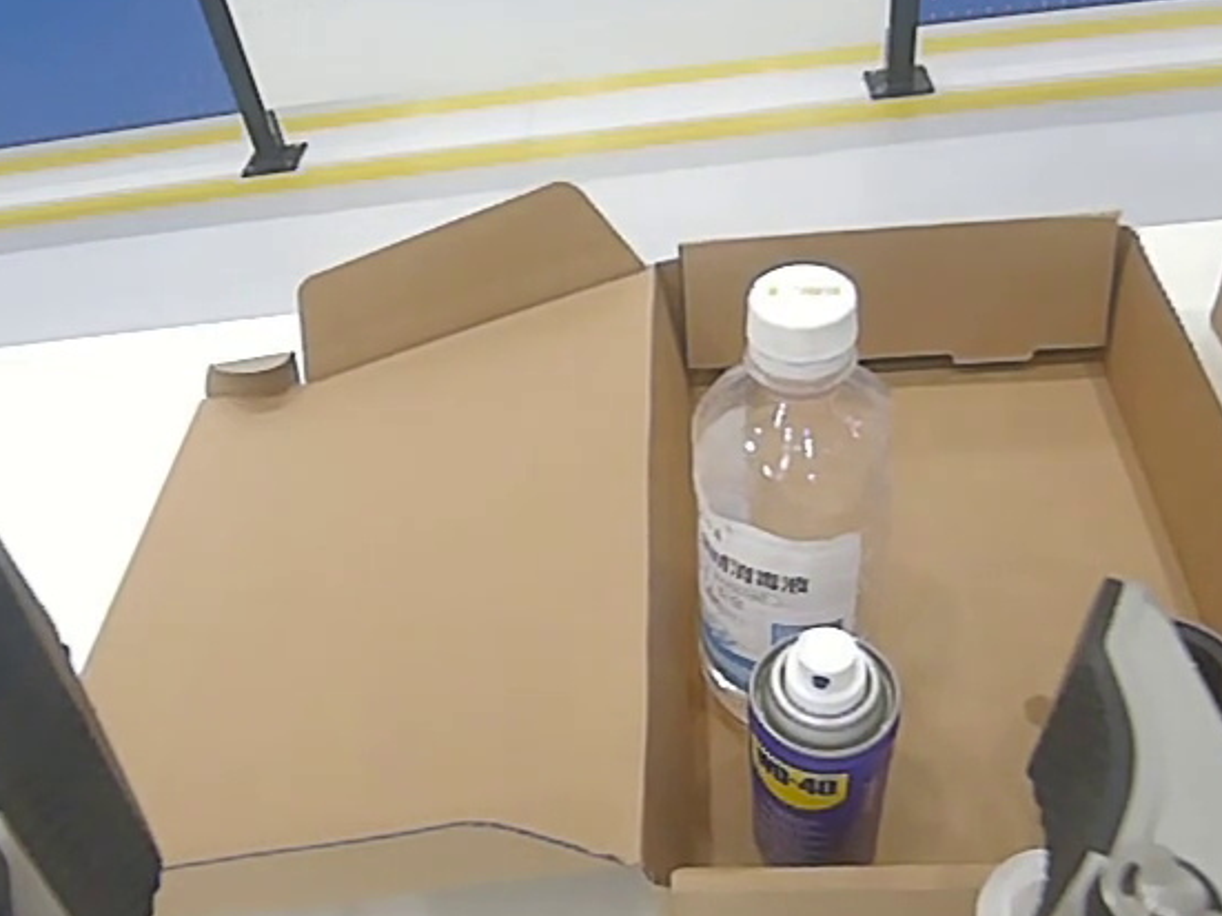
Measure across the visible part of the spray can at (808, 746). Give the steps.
Physical span ≈ 4.0 cm
Endpoints: (750, 746), (892, 746)
Span in pixels = 892 - 750 = 142 px
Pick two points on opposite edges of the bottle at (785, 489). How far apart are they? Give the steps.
Physical span ≈ 5.7 cm
Endpoints: (695, 489), (886, 489)
Span in pixels = 886 - 695 = 191 px
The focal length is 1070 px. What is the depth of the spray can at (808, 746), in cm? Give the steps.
Distance from the camera = focal length · physical span / span in pixels = 1070 · 4.0 / 142 = 30.1 cm
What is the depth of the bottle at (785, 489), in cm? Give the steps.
Distance from the camera = focal length · physical span / span in pixels = 1070 · 5.7 / 191 = 31.9 cm
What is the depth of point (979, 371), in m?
0.52
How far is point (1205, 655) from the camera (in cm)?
32.1
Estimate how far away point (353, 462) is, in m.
0.51
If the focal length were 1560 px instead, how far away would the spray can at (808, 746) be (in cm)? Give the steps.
Distance from the camera = focal length · physical span / span in pixels = 1560 · 4.0 / 142 = 43.9 cm
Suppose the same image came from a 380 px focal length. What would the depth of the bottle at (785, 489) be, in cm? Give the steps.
Distance from the camera = focal length · physical span / span in pixels = 380 · 5.7 / 191 = 11.3 cm
